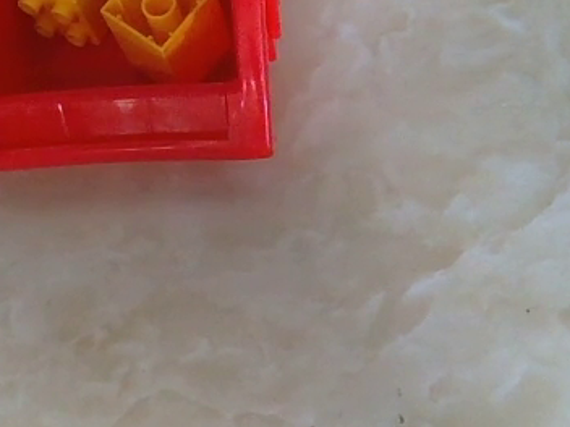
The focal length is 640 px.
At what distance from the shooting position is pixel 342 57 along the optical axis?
0.277 m

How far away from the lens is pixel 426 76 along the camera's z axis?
27.1 cm

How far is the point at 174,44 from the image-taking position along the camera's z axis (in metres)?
0.234

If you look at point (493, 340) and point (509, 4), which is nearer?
point (493, 340)

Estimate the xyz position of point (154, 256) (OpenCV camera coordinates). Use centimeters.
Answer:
(-5.3, 1.7, 25.5)

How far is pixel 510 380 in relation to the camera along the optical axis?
9.09 inches

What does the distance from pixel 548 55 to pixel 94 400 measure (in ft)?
0.748

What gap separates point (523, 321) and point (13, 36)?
0.232 metres

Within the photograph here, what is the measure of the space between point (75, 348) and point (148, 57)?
0.118 meters

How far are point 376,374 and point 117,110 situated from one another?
0.442 feet

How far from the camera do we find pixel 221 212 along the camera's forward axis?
0.850 feet

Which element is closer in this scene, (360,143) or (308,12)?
(360,143)

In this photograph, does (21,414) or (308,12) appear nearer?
(21,414)

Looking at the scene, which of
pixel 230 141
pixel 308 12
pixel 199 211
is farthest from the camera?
pixel 308 12

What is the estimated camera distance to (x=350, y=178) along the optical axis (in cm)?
26.0

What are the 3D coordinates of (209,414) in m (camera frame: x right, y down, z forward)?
(-0.028, 0.076, 0.234)

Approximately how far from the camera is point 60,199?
266 millimetres

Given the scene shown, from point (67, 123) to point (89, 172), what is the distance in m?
0.041

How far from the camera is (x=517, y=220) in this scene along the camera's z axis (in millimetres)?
249

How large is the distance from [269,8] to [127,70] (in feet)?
0.261

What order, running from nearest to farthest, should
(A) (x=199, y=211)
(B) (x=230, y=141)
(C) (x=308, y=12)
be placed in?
(B) (x=230, y=141), (A) (x=199, y=211), (C) (x=308, y=12)

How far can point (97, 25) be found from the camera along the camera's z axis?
0.273m

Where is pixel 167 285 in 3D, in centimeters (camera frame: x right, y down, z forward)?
(-4.7, 2.9, 25.1)
